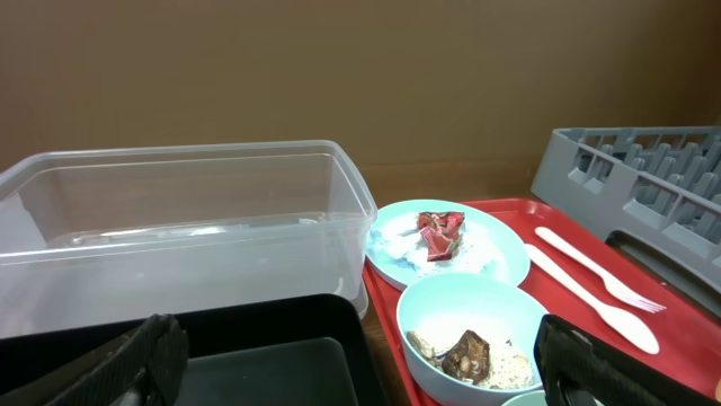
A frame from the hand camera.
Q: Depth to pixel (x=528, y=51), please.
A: 24.6 inches
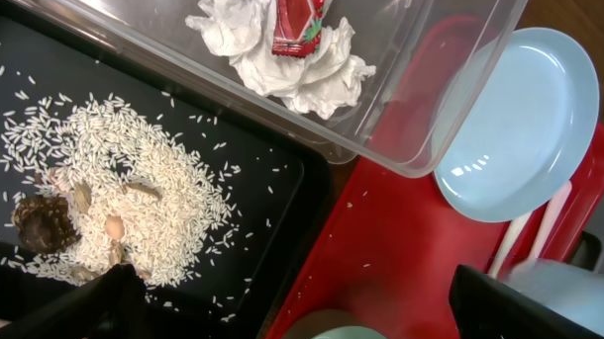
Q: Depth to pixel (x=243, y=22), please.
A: 8.4 inches
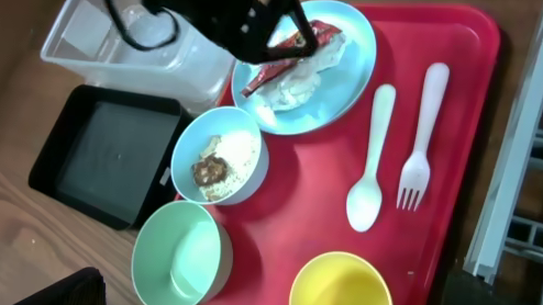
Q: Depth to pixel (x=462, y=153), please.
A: 12.6 inches
